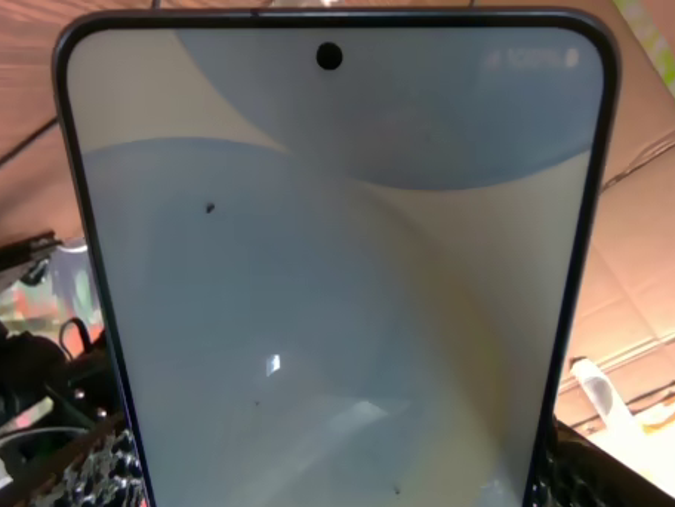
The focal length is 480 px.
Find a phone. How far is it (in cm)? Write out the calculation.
Pixel: (332, 297)
Edges: (95, 271), (581, 271)
Span in the image = 581 - 95 = 486 px
Physical span ≈ 7.7 cm
Distance from the camera = focal length × physical span / span in the image = 480 × 7.7 / 486 = 7.6 cm
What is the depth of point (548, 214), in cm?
7.1
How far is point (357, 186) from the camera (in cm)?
7.1
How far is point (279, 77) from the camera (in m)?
0.066
